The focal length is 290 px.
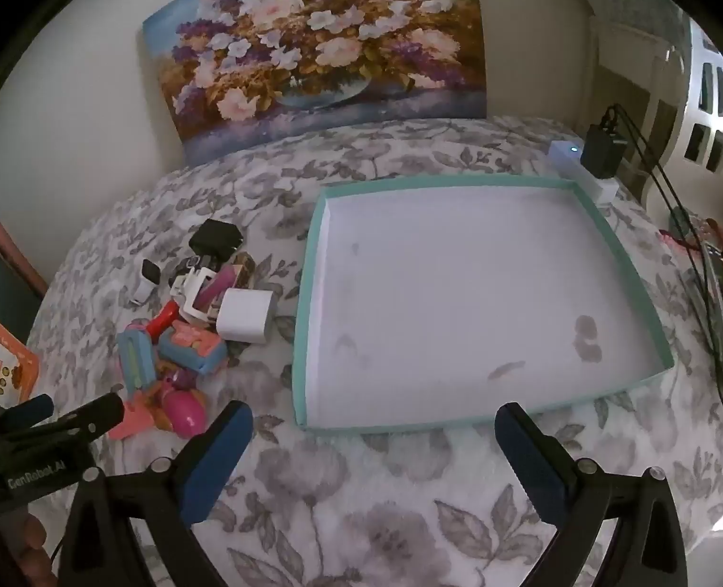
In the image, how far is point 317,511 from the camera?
0.148 meters

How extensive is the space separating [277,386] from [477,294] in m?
0.170

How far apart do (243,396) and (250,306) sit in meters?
0.071

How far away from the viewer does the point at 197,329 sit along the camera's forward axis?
224 millimetres

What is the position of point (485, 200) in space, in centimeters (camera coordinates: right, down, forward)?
(13.0, -10.1, 28.1)

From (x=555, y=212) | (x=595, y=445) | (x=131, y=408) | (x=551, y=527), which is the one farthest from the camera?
(x=555, y=212)

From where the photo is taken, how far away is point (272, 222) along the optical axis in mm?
318

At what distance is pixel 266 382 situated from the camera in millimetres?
208

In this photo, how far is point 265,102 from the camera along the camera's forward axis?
42.1cm

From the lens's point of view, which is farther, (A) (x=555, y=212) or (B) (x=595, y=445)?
(A) (x=555, y=212)

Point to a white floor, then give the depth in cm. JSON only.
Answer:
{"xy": [461, 291], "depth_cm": 22.3}

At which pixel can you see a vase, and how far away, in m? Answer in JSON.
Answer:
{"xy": [322, 95], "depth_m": 0.416}

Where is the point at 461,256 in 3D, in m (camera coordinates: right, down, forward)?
(0.086, -0.033, 0.243)

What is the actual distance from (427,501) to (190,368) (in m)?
0.200

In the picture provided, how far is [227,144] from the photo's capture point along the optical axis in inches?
18.74

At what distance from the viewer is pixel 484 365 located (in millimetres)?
186

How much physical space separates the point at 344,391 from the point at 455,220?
188mm

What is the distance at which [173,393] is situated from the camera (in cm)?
18.0

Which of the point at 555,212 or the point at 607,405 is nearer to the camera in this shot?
the point at 607,405
